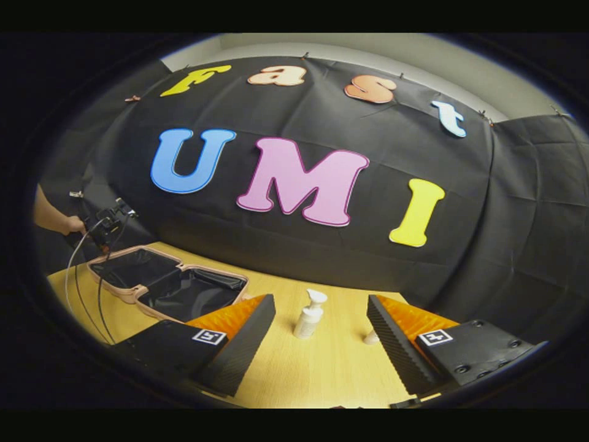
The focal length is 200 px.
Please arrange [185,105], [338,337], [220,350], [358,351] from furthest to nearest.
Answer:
[185,105]
[338,337]
[358,351]
[220,350]

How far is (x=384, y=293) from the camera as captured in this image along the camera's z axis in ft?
2.20

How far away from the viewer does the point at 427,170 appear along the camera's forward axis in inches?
22.24

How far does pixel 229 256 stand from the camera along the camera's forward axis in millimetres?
707

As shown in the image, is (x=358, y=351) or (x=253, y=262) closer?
(x=358, y=351)

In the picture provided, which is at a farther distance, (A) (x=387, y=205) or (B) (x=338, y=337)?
(A) (x=387, y=205)

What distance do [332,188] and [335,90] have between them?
43.3cm

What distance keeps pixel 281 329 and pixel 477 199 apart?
3.072 feet

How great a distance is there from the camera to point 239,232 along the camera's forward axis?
0.65 meters

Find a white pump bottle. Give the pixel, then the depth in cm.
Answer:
(310, 314), 36.0 cm

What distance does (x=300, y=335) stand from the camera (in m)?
0.39

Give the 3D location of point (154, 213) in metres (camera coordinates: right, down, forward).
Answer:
(-0.584, -0.040, 0.653)

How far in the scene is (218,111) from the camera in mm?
572

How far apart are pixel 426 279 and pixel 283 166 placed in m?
0.74

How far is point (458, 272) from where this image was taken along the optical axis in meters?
0.62

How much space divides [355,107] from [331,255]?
60.1 centimetres

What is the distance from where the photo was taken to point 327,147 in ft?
1.88

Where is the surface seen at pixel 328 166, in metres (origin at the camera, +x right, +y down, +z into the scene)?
(0.102, -0.194, 0.577)
